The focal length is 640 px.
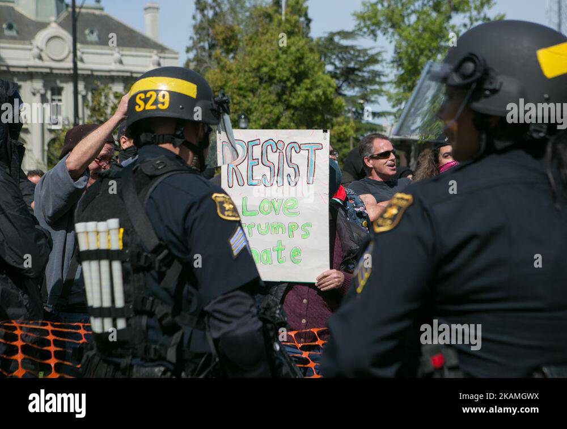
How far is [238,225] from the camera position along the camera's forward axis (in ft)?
8.42

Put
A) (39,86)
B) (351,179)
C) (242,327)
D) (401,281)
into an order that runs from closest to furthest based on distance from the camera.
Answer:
(401,281), (242,327), (351,179), (39,86)

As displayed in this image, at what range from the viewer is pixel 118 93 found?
87.2 feet

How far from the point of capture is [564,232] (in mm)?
1823

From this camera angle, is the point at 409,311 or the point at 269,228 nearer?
the point at 409,311

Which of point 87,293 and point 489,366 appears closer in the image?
point 489,366

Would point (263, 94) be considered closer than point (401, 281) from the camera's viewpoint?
No

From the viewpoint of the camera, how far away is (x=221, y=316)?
2.46m

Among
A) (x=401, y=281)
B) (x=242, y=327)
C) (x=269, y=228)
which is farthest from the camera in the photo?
(x=269, y=228)

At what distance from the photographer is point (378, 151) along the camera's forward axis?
5781mm

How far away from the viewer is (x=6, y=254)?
361 cm

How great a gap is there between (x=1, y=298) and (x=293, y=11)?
122ft

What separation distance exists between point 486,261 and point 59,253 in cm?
308

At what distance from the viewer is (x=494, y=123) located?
1944 millimetres

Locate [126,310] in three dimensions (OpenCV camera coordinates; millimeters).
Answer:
(-628, 385, 2559)

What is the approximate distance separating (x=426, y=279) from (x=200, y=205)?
1.05 m

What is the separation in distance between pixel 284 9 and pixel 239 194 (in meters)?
34.4

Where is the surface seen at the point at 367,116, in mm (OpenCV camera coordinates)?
(1206, -1405, 9180)

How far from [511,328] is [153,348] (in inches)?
54.6

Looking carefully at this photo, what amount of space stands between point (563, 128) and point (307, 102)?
83.8ft

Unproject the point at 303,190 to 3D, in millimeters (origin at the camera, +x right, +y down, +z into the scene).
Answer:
(137, -166, 4371)

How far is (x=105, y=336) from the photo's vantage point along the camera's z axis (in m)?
2.59

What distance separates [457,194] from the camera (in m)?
1.84
